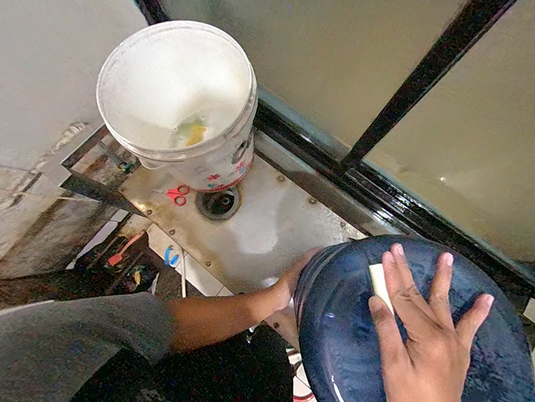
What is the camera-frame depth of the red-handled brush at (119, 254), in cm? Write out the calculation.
Opposite edges: (108, 264), (144, 233)
Physical span across the line of sight ≈ 30.4 cm
Span in the image = √((144 - 108)² + (264 - 233)²) = 48 px
Focal length ≈ 230 px
Depth = focal length × physical span / span in the image = 230 × 30.4 / 48 = 145.7 cm
